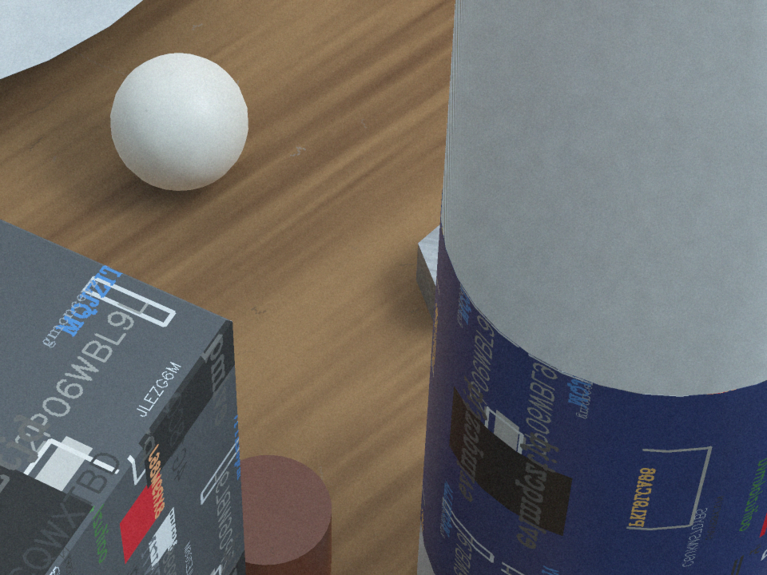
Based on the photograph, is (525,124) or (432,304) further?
(432,304)

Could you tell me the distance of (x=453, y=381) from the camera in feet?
1.533

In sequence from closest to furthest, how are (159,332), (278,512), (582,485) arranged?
(159,332) < (582,485) < (278,512)

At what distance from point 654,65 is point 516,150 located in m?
0.039

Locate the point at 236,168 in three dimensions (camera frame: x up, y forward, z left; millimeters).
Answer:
(35, 662, 44)

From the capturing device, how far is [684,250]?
0.391 m

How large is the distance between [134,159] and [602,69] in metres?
0.289

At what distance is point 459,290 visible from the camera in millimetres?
443

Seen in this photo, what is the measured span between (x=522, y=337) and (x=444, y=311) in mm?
34

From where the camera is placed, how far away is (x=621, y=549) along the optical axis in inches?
18.54

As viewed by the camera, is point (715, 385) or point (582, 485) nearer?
point (715, 385)

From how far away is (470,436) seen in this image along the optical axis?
47.1cm

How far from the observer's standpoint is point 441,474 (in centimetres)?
49.9

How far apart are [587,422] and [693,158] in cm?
8.3

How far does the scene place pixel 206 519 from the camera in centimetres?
40.9

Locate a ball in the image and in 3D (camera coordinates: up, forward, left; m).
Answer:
(179,121), at (0.047, 0.626, 0.057)

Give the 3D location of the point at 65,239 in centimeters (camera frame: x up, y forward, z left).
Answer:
(1.4, 64.4, 9.2)

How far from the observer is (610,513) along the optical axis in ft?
1.511
